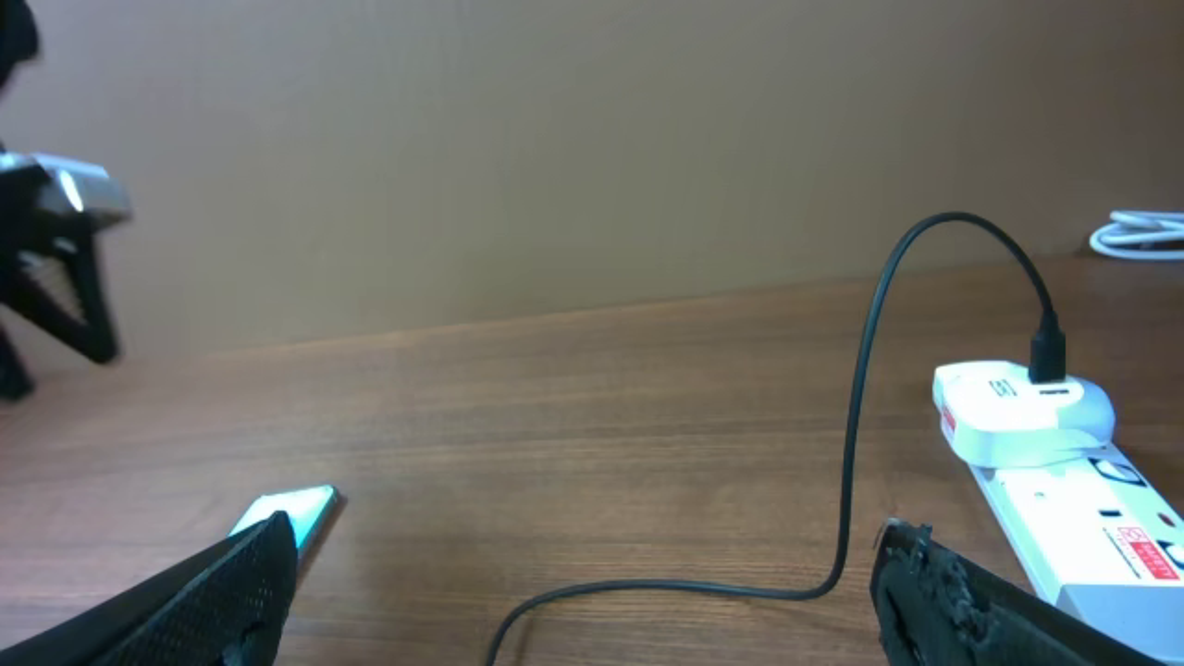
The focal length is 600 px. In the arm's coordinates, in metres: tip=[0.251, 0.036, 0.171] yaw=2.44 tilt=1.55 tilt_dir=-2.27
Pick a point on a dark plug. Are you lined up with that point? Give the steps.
Dark plug: at (1048, 356)
Going straight down, the gripper lands: below the image
Error right in the image ≈ 0.227 m
Error up in the image ≈ 0.214 m
Image right, in the arm's axes = (cos(yaw), sin(yaw)) = (cos(2.44), sin(2.44)) = (-0.764, 0.645)
Image up, in the arm's axes = (-sin(yaw), cos(yaw)) = (-0.645, -0.764)
Move = error right × image right + error up × image up = 0.227 × (-0.764, 0.645) + 0.214 × (-0.645, -0.764) = (-0.311, -0.017) m
Target = tip + move = (0.251, 0.036) + (-0.311, -0.017) = (-0.060, 0.019) m
Length of the move = √((-0.311)² + (-0.017)²) = 0.311 m
Lined up (within 0.02 m)? 0.311 ≥ 0.02, so no
